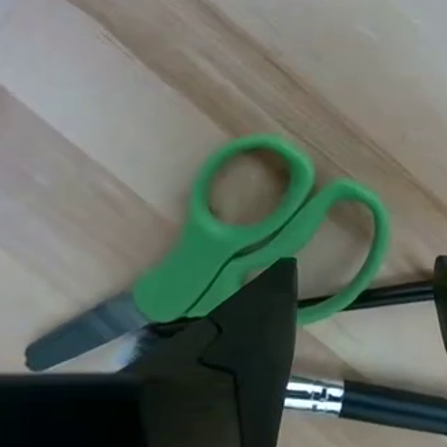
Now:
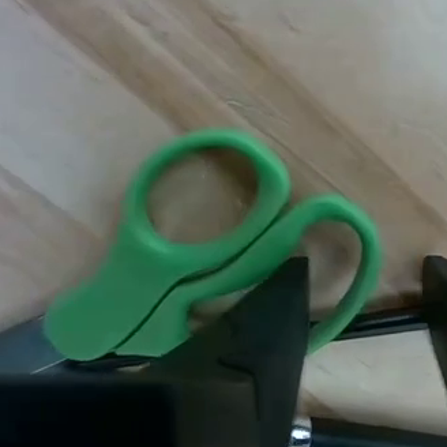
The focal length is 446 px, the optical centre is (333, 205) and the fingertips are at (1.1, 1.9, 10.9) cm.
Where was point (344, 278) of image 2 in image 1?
[360, 254]
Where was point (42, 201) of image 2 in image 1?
[136, 197]
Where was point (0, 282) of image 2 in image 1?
[103, 262]
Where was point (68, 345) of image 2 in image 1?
[151, 311]
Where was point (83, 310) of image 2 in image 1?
[164, 279]
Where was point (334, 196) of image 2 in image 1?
[353, 184]
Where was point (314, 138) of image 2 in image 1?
[338, 141]
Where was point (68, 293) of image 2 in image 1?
[150, 270]
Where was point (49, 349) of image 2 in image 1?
[138, 312]
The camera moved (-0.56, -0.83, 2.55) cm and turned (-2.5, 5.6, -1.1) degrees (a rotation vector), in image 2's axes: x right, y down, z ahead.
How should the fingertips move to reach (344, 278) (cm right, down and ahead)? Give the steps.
Same point in image 1: (360, 254)
Lens distortion: small
Without the rotation = (360, 254) rotated by (2.5, -5.6, 1.1) degrees = (316, 234)
Parallax in y = 234 - 278 = -44 px
Pixels from centre = 234 - 205 = 29 px
Depth = (focal length * move down - pixels from centre * move ahead) / parallax = (446 * (-0.83) - 29 * 2.55) / (-44) = (-370.18 - 73.95) / (-44) = -444.13 / (-44) = 10.1 cm
Right of the camera = (x - centre x) * depth / focal length = (344 - 333) * 10.1 / 446 = 0.2 cm
Down from the camera = (y - centre y) * depth / focal length = (278 - 205) * 10.1 / 446 = 1.7 cm
From the fingertips = (right, down, depth) - fingertips = (0.2, 1.7, 10.1) - (1.1, 1.9, 10.9) = (-0.9, -0.2, -0.8) cm
Between the fingers? yes
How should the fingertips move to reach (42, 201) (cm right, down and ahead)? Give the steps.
Same point in image 1: (136, 197)
Lens distortion: small
Without the rotation = (136, 197) rotated by (2.5, -5.6, 1.1) degrees = (81, 172)
Parallax in x = 81 - 42 = 39 px
Pixels from centre = 81 - 333 = -252 px
Depth = (focal length * move right - pixels from centre * move ahead) / parallax = (446 * (-0.56) - (-252) * 2.55) / 39 = (-249.76 - (-642.6)) / 39 = 392.84 / 39 = 10.1 cm
Right of the camera = (x - centre x) * depth / focal length = (42 - 333) * 10.1 / 446 = -6.6 cm
Down from the camera = (y - centre y) * depth / focal length = (201 - 205) * 10.1 / 446 = -0.1 cm
From the fingertips = (right, down, depth) - fingertips = (-6.6, -0.1, 10.1) - (1.1, 1.9, 10.9) = (-7.7, -2.0, -0.8) cm
Between the fingers? no
